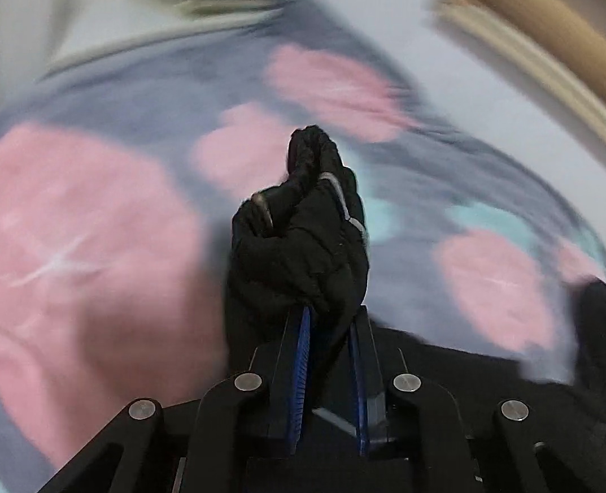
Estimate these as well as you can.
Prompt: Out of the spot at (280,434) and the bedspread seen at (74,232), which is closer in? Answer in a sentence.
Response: When the spot at (280,434) and the bedspread seen at (74,232) are compared by distance to the camera, the closer is the spot at (280,434).

